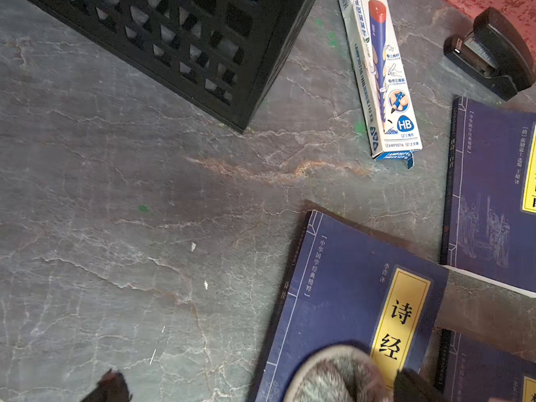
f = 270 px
**Sideways direction to move the gripper away from the book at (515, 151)?**
left

**In which vertical direction, as seen in the image, should the gripper move to get closer to the book?**
up

